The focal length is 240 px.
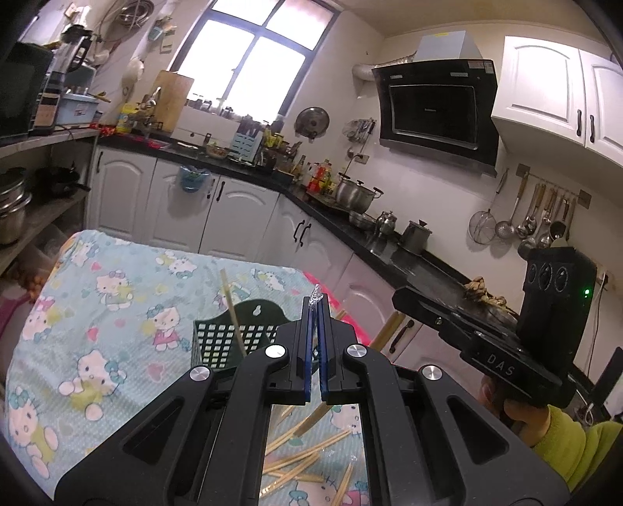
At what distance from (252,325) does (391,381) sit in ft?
0.952

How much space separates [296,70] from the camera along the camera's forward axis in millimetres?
1712

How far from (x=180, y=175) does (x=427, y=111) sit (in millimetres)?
1442

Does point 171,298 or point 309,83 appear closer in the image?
point 171,298

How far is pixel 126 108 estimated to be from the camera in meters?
1.112

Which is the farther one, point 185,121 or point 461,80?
point 185,121

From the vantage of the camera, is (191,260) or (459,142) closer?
(191,260)

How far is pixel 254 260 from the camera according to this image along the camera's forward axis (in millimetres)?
1664

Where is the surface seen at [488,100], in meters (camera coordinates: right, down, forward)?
(0.806, -0.672, 0.706)

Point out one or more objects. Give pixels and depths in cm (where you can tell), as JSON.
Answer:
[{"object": "Hello Kitty tablecloth", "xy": [97, 311]}, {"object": "black counter", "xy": [332, 219], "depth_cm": 105.3}, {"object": "dark green mesh utensil basket", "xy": [221, 343]}]

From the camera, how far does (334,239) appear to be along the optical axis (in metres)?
1.003

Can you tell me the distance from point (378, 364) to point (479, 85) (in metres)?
1.257

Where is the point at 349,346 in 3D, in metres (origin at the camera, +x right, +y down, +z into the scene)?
(0.014, 0.035, 0.079)

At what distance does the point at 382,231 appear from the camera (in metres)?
1.191

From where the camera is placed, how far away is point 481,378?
1.371 feet

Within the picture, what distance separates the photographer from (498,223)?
33.91 inches

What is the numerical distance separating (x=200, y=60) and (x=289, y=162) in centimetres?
121.4

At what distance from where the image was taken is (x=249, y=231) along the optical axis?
1539mm
